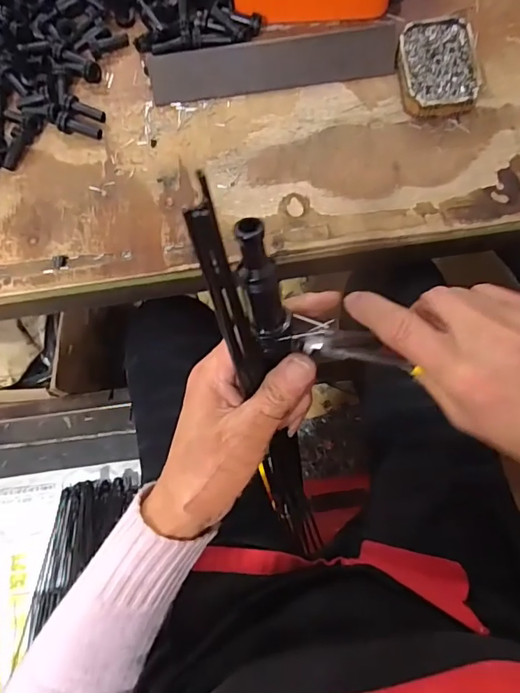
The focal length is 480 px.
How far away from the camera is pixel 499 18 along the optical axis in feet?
1.431

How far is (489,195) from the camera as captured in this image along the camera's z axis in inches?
15.36

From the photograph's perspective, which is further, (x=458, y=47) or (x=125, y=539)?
(x=458, y=47)

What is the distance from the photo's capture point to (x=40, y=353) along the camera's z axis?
95.2 cm

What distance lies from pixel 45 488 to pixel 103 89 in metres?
0.893

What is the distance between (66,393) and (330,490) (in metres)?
0.576

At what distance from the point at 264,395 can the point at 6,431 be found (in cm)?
106.2

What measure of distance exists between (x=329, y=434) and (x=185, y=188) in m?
0.739

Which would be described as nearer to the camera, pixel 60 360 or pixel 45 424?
pixel 60 360

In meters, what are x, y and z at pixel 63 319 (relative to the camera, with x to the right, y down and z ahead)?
(-0.380, -0.052, 0.938)

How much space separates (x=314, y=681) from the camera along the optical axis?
260 millimetres

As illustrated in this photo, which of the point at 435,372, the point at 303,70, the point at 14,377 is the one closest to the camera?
the point at 435,372

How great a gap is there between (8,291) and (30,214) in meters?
0.073

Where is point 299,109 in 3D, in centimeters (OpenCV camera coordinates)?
(3.5, -21.2, 43.2)

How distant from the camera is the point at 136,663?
0.308m

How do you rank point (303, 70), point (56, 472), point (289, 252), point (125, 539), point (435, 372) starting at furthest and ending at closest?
point (56, 472) > point (303, 70) > point (289, 252) > point (125, 539) > point (435, 372)

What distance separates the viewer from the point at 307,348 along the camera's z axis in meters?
0.247

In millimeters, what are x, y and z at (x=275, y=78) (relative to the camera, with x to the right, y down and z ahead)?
(14, -245, 442)

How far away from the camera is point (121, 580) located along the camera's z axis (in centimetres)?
27.3

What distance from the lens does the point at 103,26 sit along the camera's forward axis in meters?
0.463

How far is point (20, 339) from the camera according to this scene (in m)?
0.905

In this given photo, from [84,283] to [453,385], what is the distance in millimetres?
305

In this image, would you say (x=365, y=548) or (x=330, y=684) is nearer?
(x=330, y=684)
